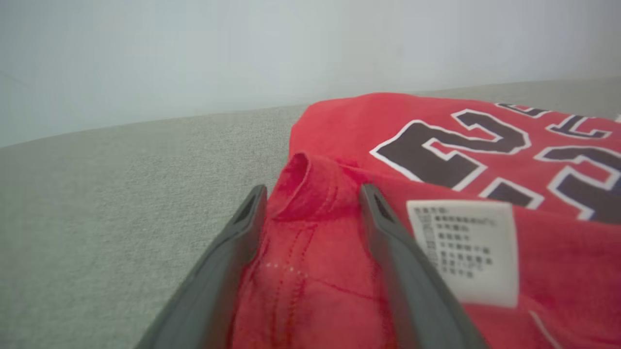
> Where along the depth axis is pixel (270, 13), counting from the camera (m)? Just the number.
0.320
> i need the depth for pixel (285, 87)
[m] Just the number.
0.390
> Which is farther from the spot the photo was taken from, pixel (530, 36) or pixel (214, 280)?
pixel (530, 36)
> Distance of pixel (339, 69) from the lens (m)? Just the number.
0.381
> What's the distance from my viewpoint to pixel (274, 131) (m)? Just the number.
0.202
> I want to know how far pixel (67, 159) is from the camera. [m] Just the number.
0.183
